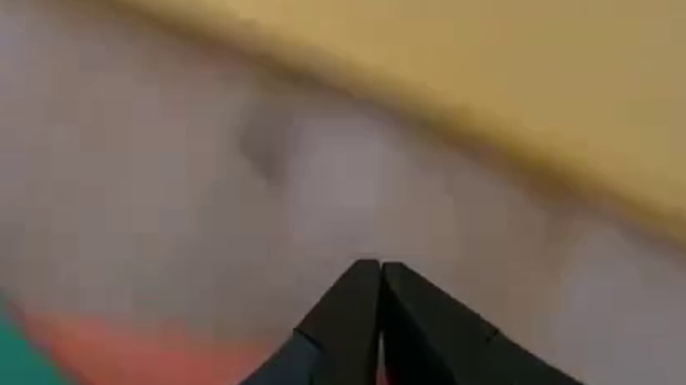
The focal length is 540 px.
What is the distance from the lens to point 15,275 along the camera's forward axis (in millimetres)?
87

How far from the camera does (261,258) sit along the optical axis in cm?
9.6

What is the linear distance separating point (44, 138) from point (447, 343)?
75mm

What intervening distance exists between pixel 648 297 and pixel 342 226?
63mm

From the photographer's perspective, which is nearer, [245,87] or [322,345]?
[322,345]

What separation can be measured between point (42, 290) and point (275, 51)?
6.0 centimetres

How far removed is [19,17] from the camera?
96mm

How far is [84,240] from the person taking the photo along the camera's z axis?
9.0 centimetres

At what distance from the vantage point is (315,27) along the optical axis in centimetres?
10.9

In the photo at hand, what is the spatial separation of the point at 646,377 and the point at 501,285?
3.3cm

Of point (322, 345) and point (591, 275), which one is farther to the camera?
point (591, 275)

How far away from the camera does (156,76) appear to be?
0.326 feet

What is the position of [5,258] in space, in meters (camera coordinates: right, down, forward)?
(-0.056, 0.011, 0.087)

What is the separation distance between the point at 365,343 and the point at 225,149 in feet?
0.156

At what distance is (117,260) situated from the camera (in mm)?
91

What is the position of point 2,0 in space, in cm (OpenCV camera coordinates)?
(-6.2, -3.5, 9.6)

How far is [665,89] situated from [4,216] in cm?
13.4

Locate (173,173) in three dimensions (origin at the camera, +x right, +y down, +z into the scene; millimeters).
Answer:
(-31, -3, 96)

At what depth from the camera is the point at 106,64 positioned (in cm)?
9.8

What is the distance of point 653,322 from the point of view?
10.9 cm

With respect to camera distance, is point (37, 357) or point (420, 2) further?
point (420, 2)
